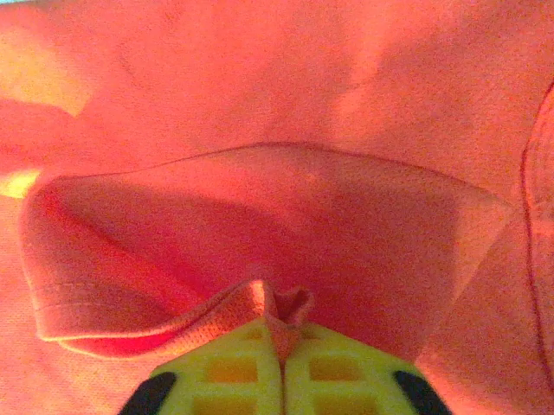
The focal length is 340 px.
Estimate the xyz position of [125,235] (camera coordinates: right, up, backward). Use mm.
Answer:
(-60, -10, -133)

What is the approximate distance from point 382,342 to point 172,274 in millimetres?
78

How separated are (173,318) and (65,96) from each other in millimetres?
117

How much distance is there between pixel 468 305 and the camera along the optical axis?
10.7 cm

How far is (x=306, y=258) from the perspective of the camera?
0.385 feet

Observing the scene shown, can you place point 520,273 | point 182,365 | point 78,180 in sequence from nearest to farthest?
point 182,365 → point 520,273 → point 78,180

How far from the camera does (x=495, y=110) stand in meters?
0.108

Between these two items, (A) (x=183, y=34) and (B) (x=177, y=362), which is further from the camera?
(A) (x=183, y=34)

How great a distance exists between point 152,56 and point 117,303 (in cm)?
10.3

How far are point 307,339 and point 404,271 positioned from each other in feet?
0.153

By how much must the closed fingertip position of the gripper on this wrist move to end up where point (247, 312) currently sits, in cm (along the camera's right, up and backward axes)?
(-1.1, 0.3, -1.2)

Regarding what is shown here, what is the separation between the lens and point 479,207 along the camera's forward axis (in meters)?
0.106

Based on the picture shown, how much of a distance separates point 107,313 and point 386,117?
0.117m

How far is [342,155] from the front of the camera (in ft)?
0.389

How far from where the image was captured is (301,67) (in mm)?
127

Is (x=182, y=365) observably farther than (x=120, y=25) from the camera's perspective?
No

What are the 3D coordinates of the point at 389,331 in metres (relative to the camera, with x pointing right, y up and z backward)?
(0.036, -0.039, -0.108)

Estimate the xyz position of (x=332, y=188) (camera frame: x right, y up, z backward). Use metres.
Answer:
(0.019, 0.008, -0.115)

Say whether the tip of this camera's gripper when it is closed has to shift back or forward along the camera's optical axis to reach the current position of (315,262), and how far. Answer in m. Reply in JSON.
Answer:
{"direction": "forward", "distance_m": 0.023}

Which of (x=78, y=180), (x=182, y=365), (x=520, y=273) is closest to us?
(x=182, y=365)

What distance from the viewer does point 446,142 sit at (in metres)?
0.112

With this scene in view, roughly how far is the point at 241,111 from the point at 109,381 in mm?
124

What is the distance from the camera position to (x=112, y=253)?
129mm

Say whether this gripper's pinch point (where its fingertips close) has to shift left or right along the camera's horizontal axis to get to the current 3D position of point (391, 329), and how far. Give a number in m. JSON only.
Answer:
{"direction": "right", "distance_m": 0.035}

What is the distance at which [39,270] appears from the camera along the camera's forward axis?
121mm

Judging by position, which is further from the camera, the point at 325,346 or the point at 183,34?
the point at 183,34

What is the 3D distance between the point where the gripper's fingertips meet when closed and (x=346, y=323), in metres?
0.028
